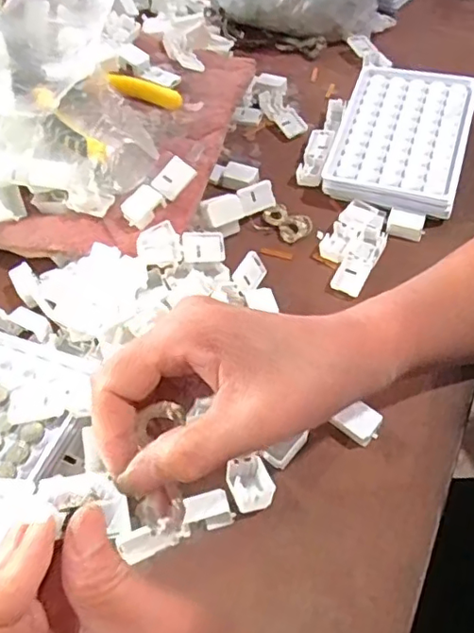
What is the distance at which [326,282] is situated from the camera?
0.387 m

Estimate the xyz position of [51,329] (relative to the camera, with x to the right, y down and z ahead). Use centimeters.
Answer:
(-11.3, 0.7, 36.8)

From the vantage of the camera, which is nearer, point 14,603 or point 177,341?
point 14,603

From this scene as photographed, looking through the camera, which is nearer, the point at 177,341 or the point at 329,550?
the point at 177,341

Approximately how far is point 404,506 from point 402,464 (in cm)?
2.2

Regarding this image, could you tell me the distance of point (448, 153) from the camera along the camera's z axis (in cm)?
40.9

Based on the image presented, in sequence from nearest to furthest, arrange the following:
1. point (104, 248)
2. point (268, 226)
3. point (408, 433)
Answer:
1. point (408, 433)
2. point (104, 248)
3. point (268, 226)

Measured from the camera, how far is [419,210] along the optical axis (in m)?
0.398

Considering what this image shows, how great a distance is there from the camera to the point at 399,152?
0.417m

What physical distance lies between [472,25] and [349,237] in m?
0.334

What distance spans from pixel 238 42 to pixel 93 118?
0.758 feet

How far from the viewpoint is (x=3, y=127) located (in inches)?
15.37

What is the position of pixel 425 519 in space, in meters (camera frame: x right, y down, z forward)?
(0.097, 0.103, 0.296)

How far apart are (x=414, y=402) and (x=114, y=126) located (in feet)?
0.879

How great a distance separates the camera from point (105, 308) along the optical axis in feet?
1.155

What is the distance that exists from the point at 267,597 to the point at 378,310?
145 millimetres

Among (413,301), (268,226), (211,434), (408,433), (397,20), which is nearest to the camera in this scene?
(211,434)

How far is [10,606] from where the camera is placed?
0.179 meters

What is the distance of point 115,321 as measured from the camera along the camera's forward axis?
0.350m

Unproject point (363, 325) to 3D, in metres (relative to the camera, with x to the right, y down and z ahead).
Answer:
(0.057, 0.004, 0.253)

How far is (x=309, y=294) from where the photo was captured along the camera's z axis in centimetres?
38.4

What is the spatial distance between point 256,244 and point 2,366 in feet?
0.587

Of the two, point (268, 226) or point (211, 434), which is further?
point (268, 226)
